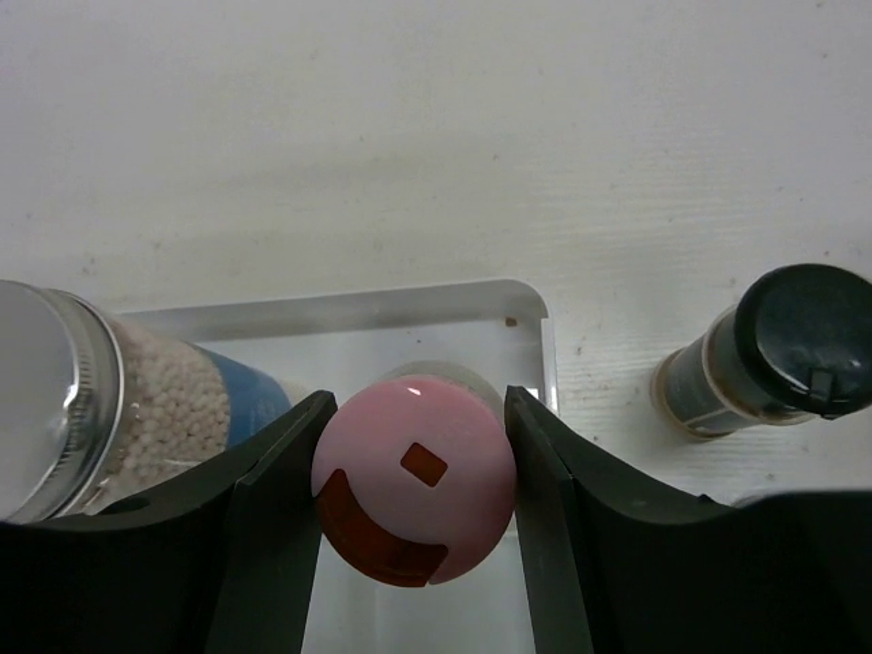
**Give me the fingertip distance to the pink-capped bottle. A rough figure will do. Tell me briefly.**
Around 4 cm to the pink-capped bottle.

